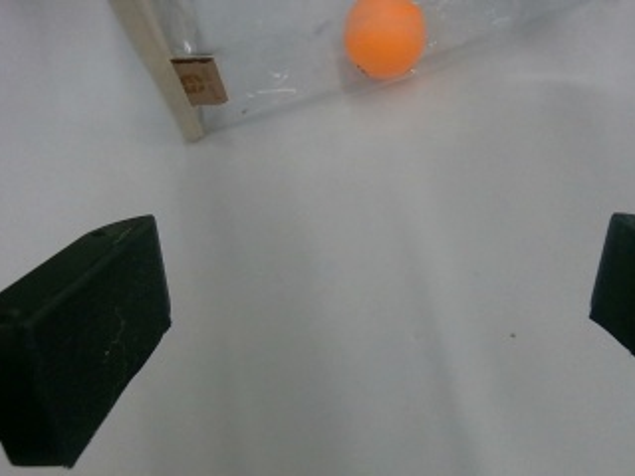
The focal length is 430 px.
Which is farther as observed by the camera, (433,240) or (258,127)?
(258,127)

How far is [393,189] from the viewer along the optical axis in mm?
223

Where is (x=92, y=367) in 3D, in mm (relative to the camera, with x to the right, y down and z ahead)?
(-34, 20, 68)

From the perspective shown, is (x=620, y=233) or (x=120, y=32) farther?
(x=120, y=32)

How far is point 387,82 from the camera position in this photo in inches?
9.11

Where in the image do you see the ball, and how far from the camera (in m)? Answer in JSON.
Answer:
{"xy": [383, 36], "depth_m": 0.198}

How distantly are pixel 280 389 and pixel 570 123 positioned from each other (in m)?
0.20

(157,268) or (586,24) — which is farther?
(586,24)

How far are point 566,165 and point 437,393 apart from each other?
0.13 m

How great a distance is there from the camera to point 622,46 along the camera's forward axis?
217 mm

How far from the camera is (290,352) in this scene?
0.22 meters

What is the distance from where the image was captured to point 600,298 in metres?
0.08

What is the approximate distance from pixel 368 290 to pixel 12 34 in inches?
10.04

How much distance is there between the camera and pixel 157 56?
0.18m

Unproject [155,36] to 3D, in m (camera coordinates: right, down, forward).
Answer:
(-0.061, -0.077, 0.168)

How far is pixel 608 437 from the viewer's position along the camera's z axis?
19.2cm

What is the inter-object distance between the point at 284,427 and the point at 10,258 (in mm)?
173

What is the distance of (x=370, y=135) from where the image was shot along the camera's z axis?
22.8 centimetres
